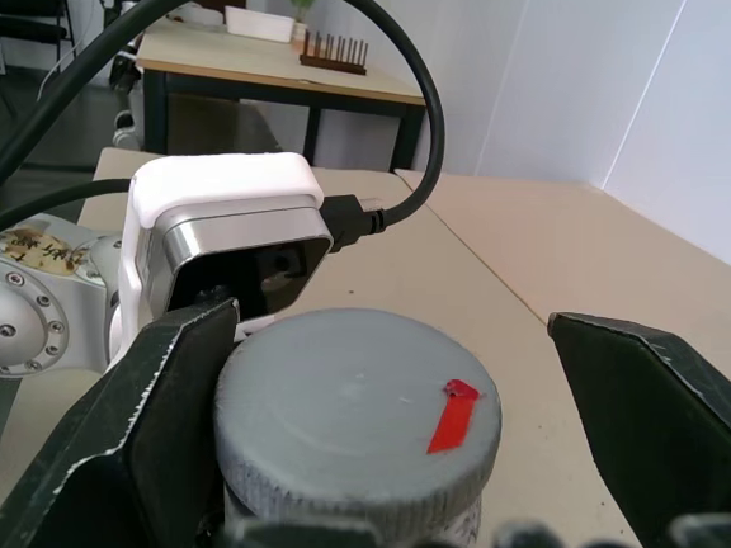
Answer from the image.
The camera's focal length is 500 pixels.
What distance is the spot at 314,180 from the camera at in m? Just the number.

0.137

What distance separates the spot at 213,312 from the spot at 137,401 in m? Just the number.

0.028

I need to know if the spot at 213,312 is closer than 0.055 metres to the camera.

no

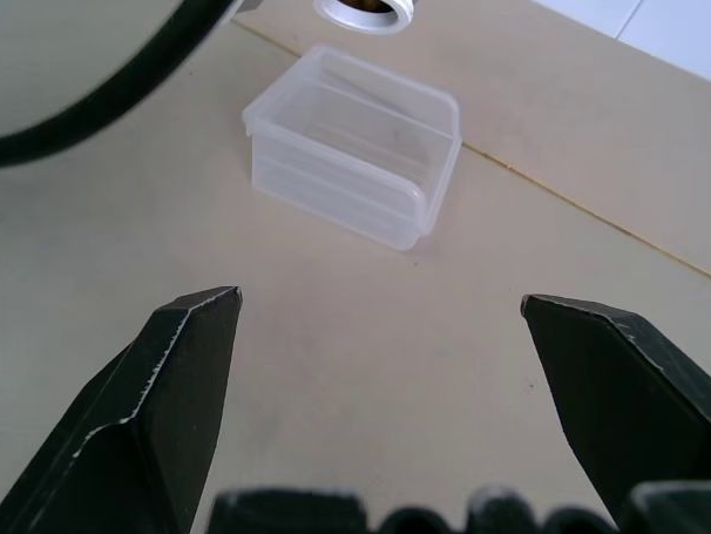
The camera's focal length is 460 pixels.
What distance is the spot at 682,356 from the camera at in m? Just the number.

0.068

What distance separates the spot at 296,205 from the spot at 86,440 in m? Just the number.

0.207

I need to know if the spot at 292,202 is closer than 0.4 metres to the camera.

yes

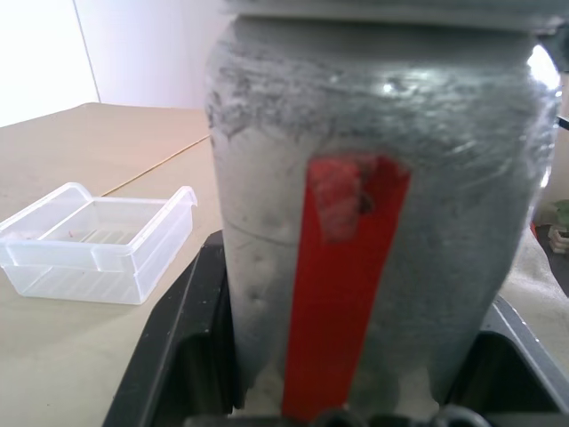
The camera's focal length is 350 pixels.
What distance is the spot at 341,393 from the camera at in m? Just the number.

0.060

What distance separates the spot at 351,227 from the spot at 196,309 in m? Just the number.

0.030

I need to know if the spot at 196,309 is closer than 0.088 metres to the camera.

yes

